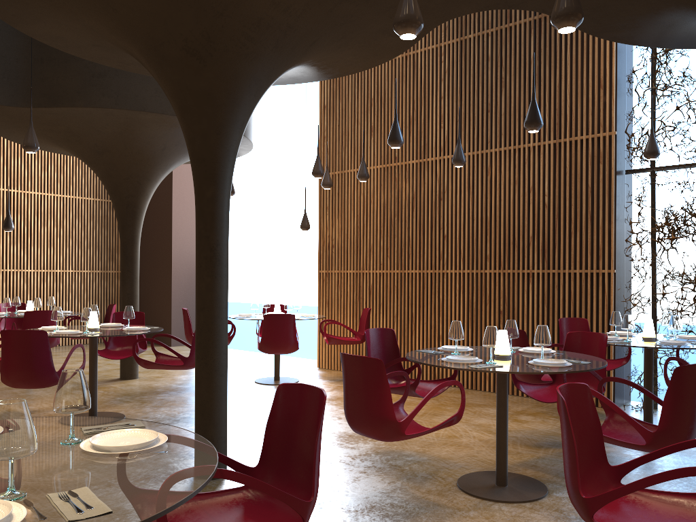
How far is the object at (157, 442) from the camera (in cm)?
242.2
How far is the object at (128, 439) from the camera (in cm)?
242.2
